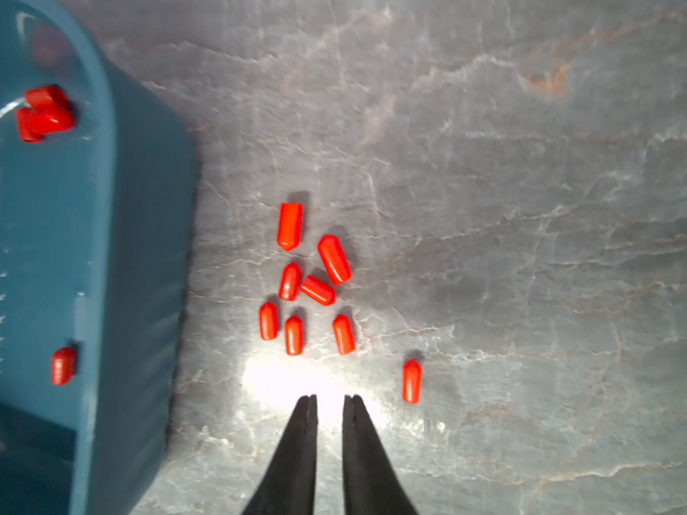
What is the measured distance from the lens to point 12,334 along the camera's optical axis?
174 mm

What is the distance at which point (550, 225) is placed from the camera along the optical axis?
0.141 metres

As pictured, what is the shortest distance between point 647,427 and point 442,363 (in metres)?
0.094

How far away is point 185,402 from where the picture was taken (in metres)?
0.168

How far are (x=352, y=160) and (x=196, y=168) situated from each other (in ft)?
0.286

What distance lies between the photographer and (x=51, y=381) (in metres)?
0.174

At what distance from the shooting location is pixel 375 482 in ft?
0.211

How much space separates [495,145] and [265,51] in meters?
0.124

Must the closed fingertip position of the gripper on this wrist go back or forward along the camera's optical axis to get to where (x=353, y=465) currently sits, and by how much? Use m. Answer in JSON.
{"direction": "back", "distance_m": 0.024}

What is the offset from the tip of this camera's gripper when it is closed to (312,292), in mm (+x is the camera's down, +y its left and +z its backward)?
(-33, 10, -51)

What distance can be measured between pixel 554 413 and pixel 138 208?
206 millimetres

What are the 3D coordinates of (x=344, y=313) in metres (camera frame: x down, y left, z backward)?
(0.027, 0.000, -0.153)

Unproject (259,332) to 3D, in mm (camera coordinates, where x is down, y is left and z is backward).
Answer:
(39, 47, -159)

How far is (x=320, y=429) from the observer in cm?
16.0

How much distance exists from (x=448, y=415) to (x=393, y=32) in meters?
0.181

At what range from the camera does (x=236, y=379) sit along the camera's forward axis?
0.535ft

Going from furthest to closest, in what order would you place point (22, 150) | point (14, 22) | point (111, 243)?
point (22, 150)
point (14, 22)
point (111, 243)

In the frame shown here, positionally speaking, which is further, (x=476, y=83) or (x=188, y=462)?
(x=188, y=462)

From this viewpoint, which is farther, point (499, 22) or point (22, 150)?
point (22, 150)

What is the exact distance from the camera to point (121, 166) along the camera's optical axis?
0.096 meters

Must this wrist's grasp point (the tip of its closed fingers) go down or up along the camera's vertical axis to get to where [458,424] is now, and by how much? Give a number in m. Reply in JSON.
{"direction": "down", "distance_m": 0.030}

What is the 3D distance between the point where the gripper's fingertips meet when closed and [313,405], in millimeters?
25

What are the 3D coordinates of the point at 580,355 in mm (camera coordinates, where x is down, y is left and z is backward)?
(43, -111, -145)

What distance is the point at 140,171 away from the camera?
0.106m

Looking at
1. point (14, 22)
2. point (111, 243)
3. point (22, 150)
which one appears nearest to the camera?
point (111, 243)

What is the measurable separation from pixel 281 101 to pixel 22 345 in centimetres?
21.8
